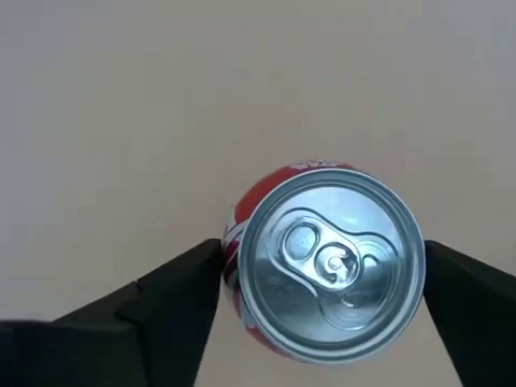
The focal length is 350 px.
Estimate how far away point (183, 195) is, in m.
0.213
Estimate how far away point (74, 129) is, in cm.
20.9
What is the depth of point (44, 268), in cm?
20.0
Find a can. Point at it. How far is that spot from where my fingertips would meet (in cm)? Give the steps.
Where the fingertips would meet: pixel (320, 254), depth ~ 10.9 cm
Can: pixel (324, 275), depth ~ 9.2 cm
Ahead = object depth - fingertip depth = 9.2 - 10.9 = -1.7 cm
Right of the fingertips ~ -0.1 cm
Down from the fingertips ~ 0.3 cm
Total distance = sqrt(ahead**2 + right**2 + down**2) = sqrt((-1.7)**2 + (-0.1)**2 + 0.3**2) = 1.7 cm
